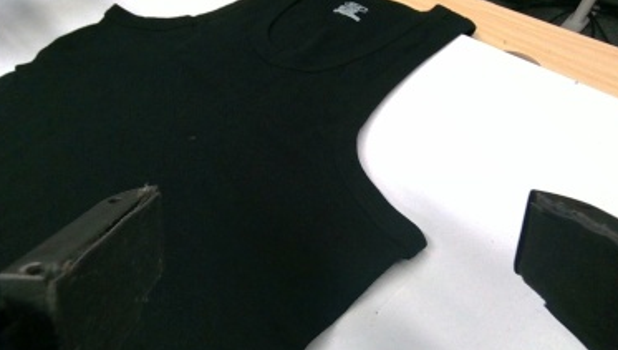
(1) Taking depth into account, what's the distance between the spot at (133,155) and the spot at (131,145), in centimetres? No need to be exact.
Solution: about 1 centimetre
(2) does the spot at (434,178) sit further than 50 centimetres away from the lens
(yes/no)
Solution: no
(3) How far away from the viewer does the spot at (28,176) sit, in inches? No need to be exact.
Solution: about 10 inches
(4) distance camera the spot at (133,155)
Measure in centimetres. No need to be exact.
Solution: about 27 centimetres
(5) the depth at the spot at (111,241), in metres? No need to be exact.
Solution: about 0.07 metres
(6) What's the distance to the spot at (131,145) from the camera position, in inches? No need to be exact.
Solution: about 11 inches
